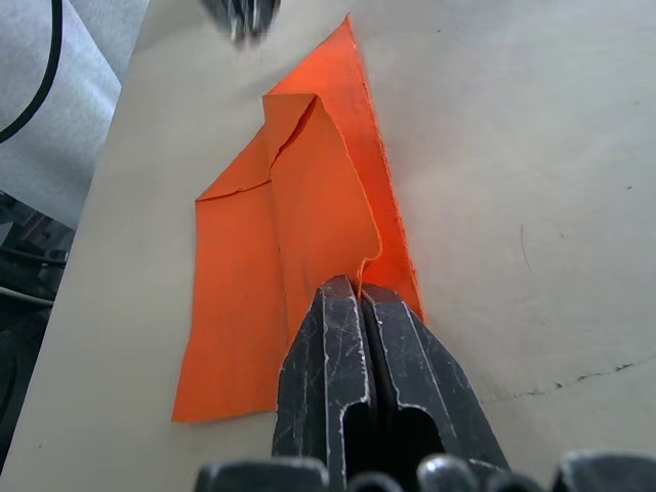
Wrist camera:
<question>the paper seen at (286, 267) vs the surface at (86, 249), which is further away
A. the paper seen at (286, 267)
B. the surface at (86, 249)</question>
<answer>B. the surface at (86, 249)</answer>
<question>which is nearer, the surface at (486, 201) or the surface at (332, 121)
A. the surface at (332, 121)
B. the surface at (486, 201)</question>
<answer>B. the surface at (486, 201)</answer>
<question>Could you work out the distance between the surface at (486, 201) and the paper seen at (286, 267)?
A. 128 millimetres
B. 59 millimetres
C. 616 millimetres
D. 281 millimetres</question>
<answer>B. 59 millimetres</answer>
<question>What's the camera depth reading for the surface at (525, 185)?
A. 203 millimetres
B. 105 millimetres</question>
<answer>B. 105 millimetres</answer>
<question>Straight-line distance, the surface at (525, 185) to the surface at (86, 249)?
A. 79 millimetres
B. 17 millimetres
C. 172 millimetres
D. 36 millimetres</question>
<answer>C. 172 millimetres</answer>
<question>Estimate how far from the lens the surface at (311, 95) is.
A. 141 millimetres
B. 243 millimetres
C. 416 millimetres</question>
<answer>A. 141 millimetres</answer>
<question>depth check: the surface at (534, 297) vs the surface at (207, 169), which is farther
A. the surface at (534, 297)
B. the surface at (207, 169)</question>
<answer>B. the surface at (207, 169)</answer>
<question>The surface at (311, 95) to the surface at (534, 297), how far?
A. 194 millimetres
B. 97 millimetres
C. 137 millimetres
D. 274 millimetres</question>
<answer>B. 97 millimetres</answer>
